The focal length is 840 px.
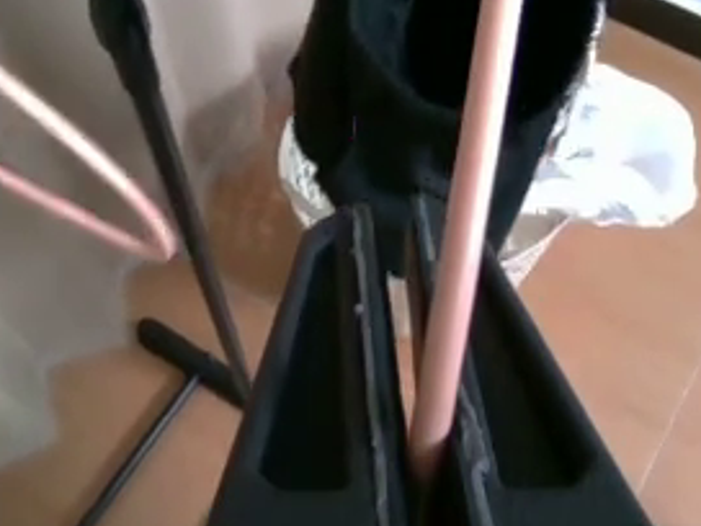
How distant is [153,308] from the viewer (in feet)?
4.35

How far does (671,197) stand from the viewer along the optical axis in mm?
1040

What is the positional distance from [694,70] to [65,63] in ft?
3.73

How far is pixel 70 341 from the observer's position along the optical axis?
1.23m

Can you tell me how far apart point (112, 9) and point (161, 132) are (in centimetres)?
13.2

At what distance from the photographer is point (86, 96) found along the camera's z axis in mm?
995

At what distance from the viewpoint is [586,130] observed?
1045 mm

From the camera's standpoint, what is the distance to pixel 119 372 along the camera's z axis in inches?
50.21

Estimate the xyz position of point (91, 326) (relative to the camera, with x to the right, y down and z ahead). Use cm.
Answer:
(-37.8, 9.2, 121.2)

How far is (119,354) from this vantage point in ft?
4.22

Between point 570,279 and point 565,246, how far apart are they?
61 mm

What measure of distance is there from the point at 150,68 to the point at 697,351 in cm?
102.4

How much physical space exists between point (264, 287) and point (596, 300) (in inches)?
20.68

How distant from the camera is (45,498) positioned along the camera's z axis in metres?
1.19

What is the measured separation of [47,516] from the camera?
117.7cm

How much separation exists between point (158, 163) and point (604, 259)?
913 mm

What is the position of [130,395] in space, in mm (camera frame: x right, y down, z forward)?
(-333, 200, 1258)

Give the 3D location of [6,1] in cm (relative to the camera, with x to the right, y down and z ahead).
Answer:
(-34.4, -26.1, 83.0)
